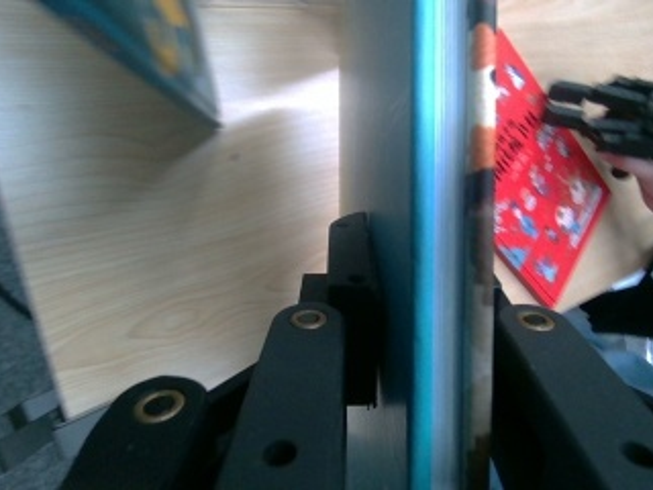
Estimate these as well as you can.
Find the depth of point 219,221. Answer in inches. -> 12.8 inches
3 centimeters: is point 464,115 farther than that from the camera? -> yes
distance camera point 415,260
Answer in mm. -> 62 millimeters
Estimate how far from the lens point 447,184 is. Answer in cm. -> 6.1 centimeters
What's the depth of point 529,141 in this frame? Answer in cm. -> 45.3 centimeters
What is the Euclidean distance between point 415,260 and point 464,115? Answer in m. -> 0.021 meters
